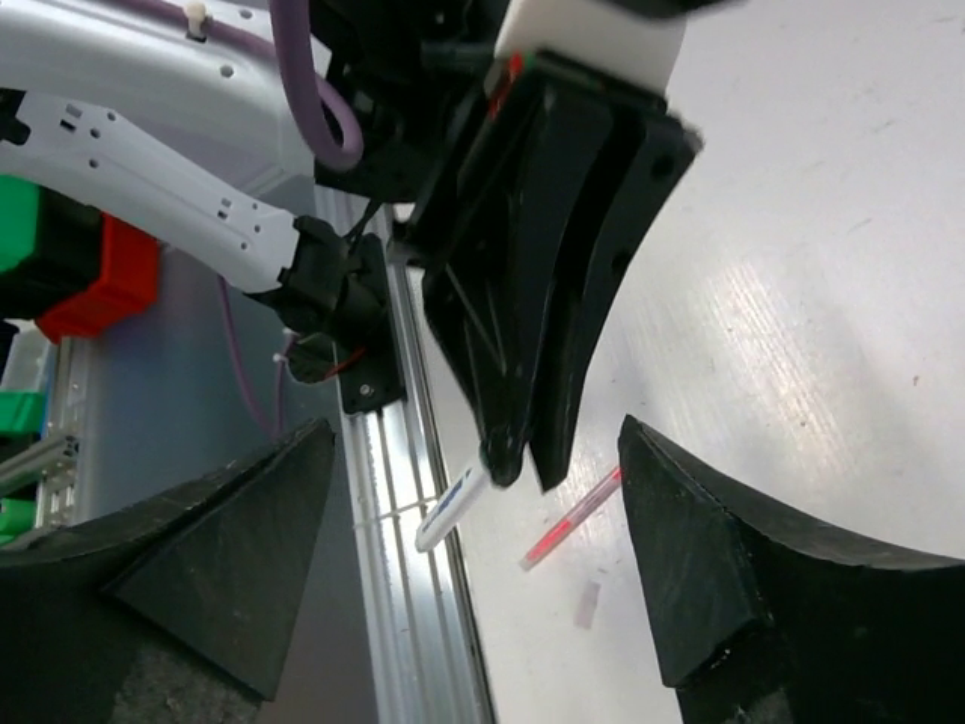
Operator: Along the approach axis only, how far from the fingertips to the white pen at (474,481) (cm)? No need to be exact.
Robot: 3 cm.
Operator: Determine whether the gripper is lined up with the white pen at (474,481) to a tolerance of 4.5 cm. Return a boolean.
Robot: False
